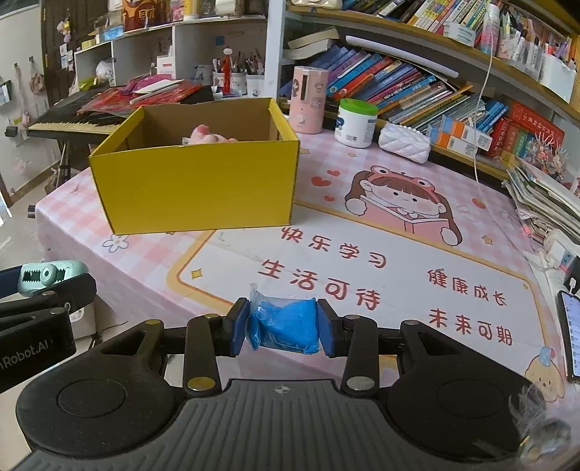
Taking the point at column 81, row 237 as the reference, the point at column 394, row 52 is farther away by 20 cm.
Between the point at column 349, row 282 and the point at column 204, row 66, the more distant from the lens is the point at column 204, row 66.
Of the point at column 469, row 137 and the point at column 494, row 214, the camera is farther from the point at column 469, row 137.
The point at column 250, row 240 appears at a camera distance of 33 cm.
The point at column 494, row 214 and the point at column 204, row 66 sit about 101 cm from each other.
